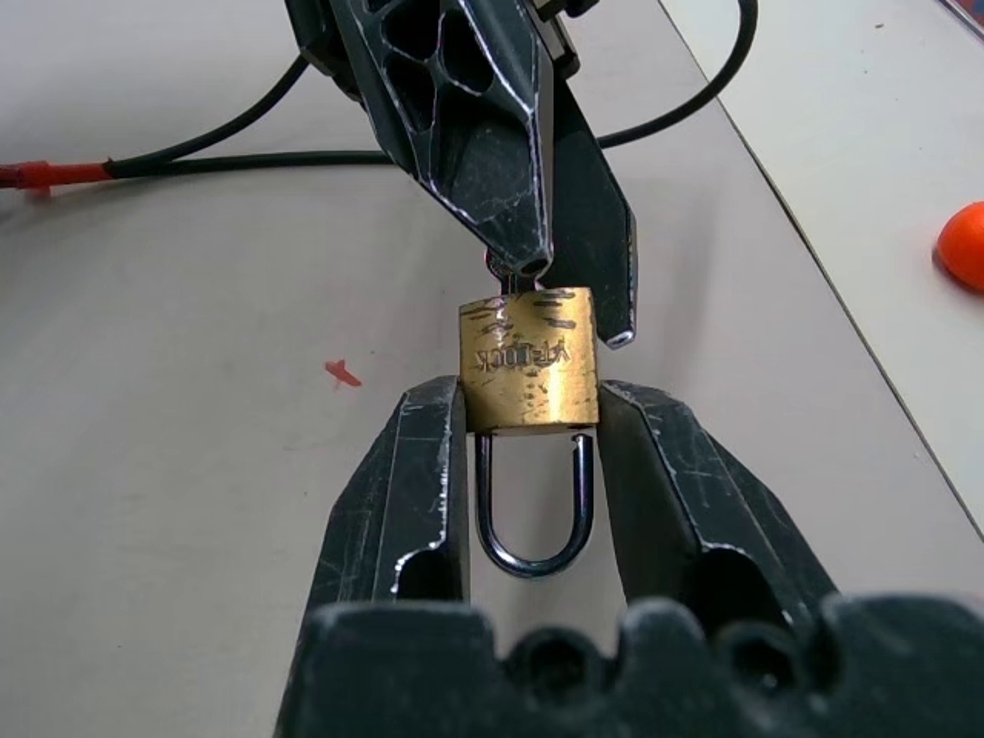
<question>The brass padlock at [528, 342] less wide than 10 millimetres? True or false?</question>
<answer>False</answer>
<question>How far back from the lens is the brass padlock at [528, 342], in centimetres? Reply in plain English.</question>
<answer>The depth of the brass padlock at [528, 342] is 10 centimetres.</answer>
